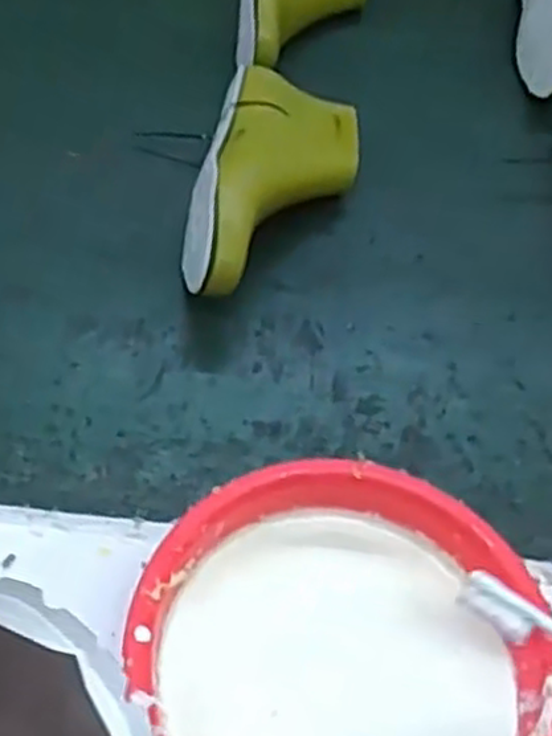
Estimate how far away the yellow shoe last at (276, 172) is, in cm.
65.9
